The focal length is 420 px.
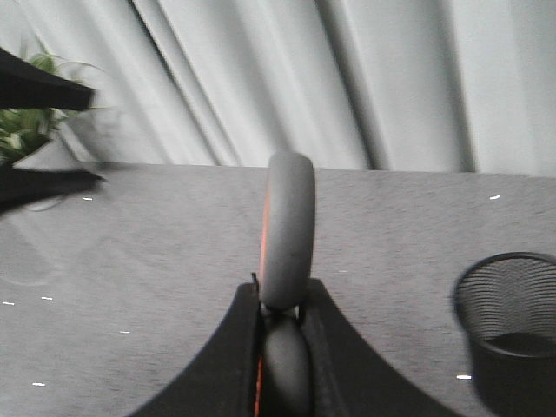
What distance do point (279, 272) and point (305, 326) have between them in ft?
0.054

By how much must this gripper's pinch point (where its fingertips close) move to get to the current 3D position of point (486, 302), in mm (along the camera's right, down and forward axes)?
(161, 50, 222)

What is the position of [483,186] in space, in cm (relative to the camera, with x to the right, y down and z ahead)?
(25.2, -1.6, 53.4)

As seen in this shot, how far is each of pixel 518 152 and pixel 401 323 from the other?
26.6 centimetres

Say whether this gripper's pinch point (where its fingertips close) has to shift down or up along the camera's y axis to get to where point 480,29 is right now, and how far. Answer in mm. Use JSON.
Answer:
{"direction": "up", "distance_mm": 210}

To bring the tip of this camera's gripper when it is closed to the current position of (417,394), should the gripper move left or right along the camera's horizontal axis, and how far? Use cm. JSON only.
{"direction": "right", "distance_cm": 2.0}

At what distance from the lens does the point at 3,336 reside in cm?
65.9

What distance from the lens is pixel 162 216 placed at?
0.786 m

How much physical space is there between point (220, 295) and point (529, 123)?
0.420m

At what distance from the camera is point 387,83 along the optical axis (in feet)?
1.820

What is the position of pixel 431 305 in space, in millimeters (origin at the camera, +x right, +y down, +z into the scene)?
(148, 105, 423)

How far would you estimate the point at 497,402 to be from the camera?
1.038 feet

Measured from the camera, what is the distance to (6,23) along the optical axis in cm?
88.2

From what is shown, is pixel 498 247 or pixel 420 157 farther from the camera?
pixel 420 157

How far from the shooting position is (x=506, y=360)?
0.883 feet

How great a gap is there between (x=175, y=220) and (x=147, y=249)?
0.246 ft

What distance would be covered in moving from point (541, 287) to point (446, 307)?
108mm

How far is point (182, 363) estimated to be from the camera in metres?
0.481

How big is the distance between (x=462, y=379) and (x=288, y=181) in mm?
340

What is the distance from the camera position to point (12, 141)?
929mm

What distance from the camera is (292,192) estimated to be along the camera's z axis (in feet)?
0.292

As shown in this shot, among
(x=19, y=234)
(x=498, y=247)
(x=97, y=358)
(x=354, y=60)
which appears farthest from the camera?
(x=19, y=234)

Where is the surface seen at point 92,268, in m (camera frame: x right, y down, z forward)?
(-0.322, 0.117, 0.730)

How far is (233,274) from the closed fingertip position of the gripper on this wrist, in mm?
470

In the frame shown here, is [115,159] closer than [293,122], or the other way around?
[293,122]

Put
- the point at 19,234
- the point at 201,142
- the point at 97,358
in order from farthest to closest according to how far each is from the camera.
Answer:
the point at 19,234 → the point at 201,142 → the point at 97,358

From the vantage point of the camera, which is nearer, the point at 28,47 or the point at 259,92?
the point at 259,92
